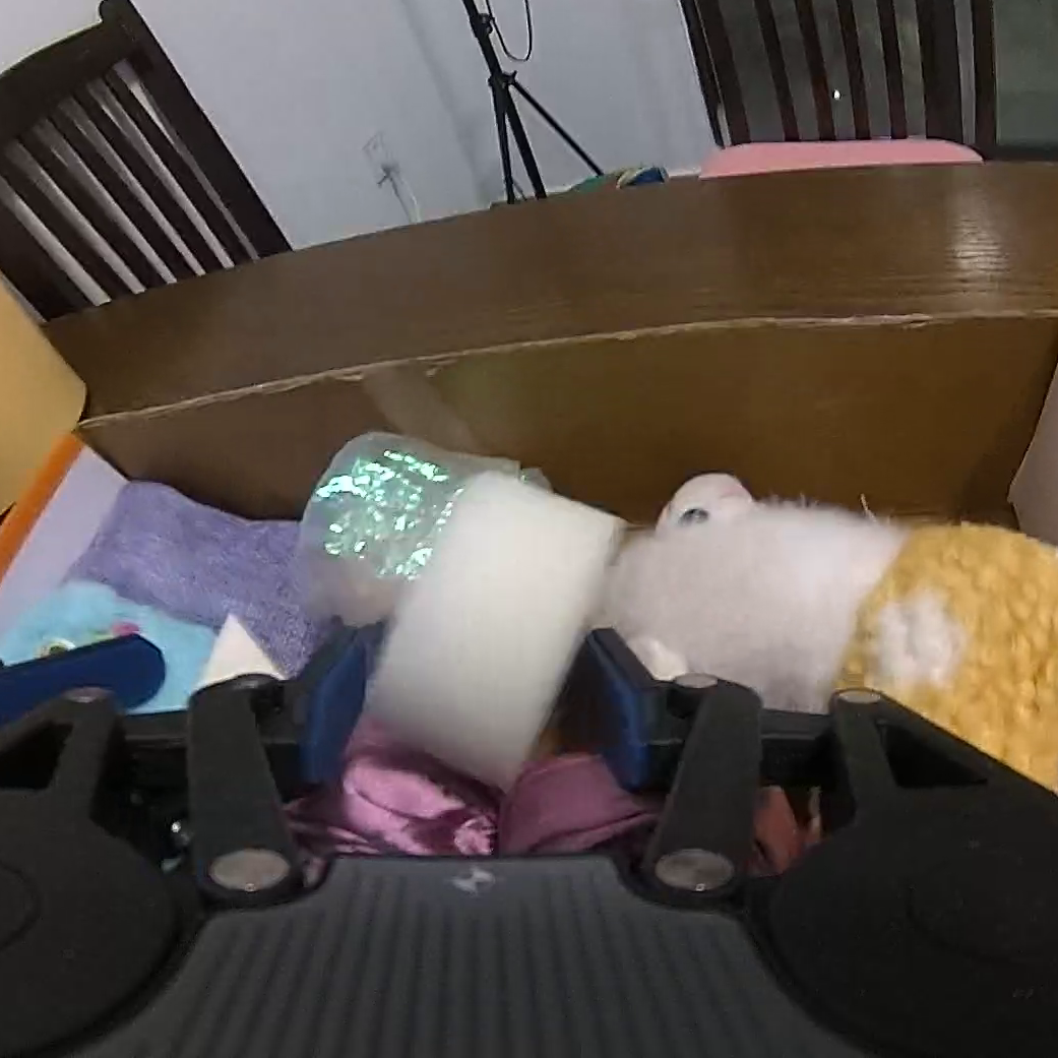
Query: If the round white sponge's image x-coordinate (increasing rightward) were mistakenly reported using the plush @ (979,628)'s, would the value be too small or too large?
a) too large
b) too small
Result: a
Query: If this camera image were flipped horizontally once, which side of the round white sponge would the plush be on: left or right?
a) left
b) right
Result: a
